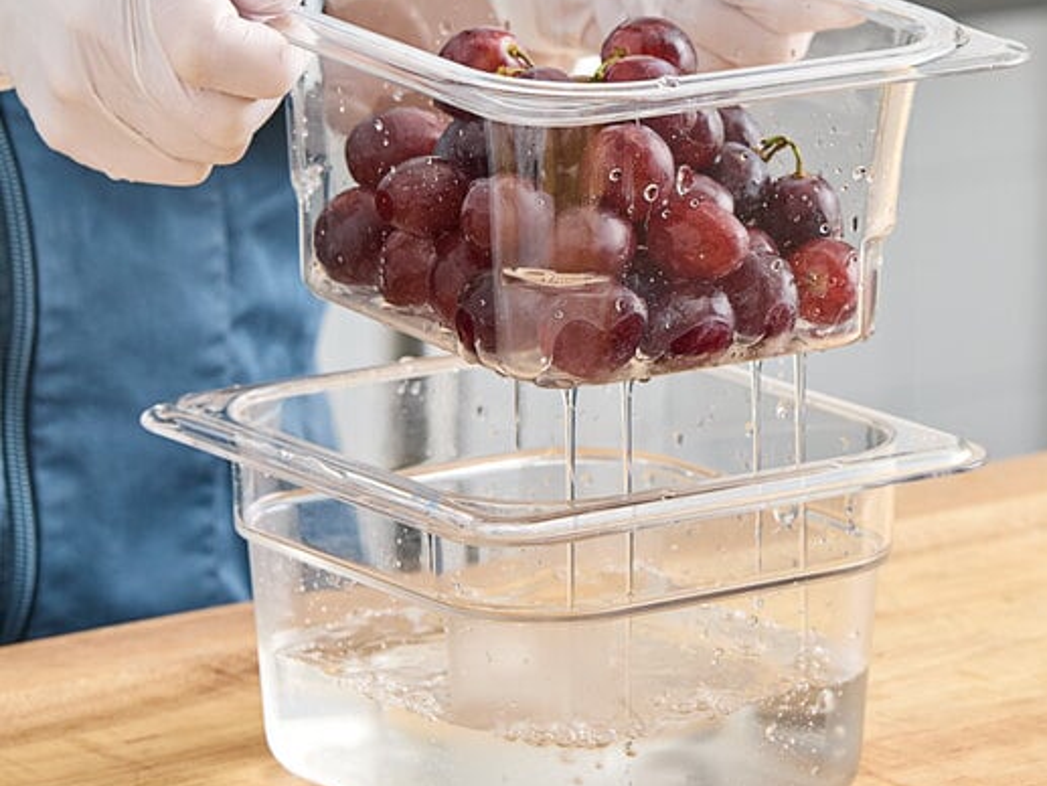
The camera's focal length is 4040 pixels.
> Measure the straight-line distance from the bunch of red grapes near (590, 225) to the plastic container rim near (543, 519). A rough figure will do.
About 8 cm apart.
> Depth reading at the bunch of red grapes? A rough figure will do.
Depth: 100 cm.
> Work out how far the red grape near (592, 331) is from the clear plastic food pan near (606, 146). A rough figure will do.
That's roughly 5 cm.
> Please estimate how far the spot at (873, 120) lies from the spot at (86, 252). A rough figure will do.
My estimate is 39 cm.
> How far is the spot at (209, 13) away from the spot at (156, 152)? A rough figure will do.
Somewhere around 8 cm.
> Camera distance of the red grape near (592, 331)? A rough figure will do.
About 100 cm from the camera.
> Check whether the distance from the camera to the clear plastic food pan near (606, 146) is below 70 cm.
no
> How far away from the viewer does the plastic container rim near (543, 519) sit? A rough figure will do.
Somewhere near 103 cm.
